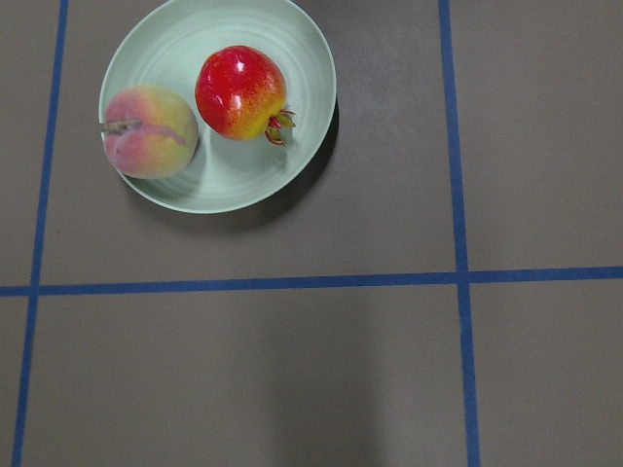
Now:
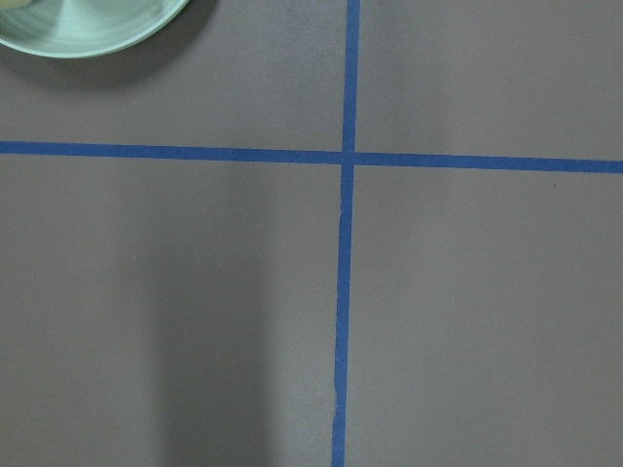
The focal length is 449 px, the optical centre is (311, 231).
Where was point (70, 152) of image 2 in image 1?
[213, 288]
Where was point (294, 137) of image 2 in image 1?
[410, 262]
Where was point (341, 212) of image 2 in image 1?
[462, 329]
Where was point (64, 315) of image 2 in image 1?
[211, 439]
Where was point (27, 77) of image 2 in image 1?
[176, 226]
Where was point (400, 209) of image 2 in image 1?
[520, 323]
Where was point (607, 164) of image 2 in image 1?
out of view
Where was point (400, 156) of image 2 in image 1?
[513, 272]
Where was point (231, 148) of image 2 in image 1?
[353, 275]
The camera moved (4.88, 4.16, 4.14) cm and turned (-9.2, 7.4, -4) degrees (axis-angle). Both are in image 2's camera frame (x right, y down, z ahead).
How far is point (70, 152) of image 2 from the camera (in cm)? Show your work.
In image 1: (213, 288)
Lens distortion: small
With the camera's turn undone = (213, 288) rotated by (9.2, -7.4, 4) degrees = (150, 207)
Shift in x = 150 - 70 = 80 px
Pixels from centre = 150 - 311 = -161 px
Depth = (focal length × move right - pixels from centre × move ahead) / shift = (449 × 4.88 - (-161) × 4.14) / 80 = (2191.12 - (-666.54)) / 80 = 2857.66 / 80 = 35.7 cm
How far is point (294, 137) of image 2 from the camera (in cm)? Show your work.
In image 1: (410, 262)
Lens distortion: small
With the camera's turn undone = (410, 262) rotated by (9.2, -7.4, 4) degrees = (351, 195)
Shift in y = 195 - 137 = 58 px
Pixels from centre = 195 - 231 = -36 px
Depth = (focal length × move down - pixels from centre × move ahead) / shift = (449 × 4.16 - (-36) × 4.14) / 58 = (1867.84 - (-149.04)) / 58 = 2016.88 / 58 = 34.8 cm
